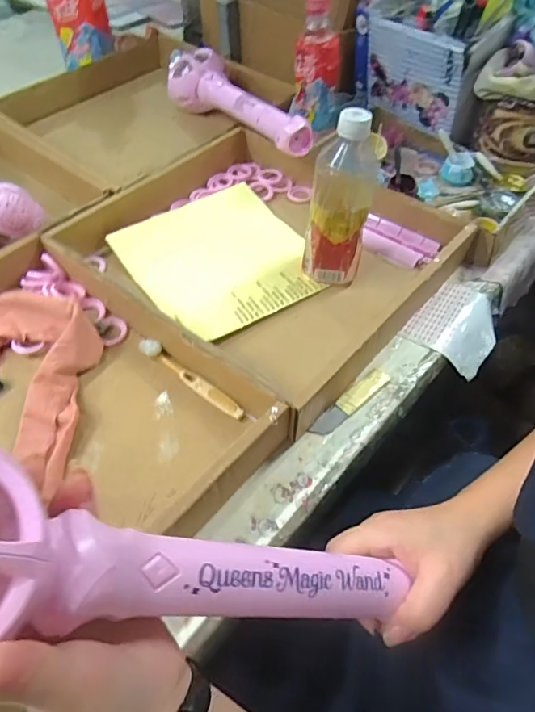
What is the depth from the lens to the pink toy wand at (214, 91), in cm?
78.6
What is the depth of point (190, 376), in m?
0.503
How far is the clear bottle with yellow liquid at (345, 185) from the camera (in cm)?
54.4
